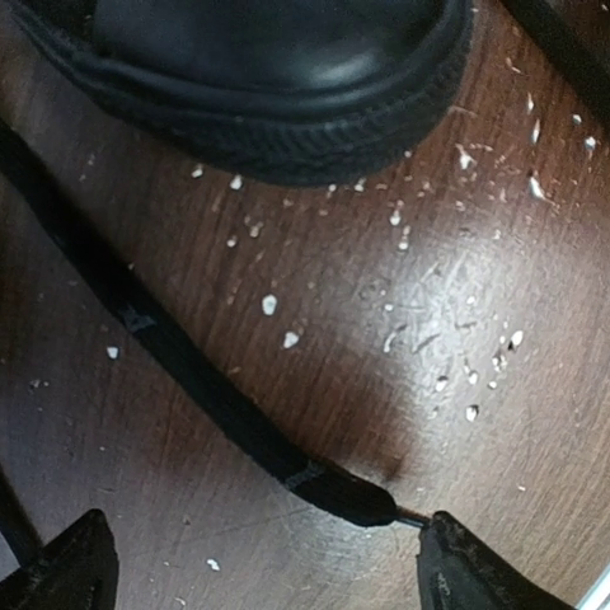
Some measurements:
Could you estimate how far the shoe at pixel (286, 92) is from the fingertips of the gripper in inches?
3.7 in.

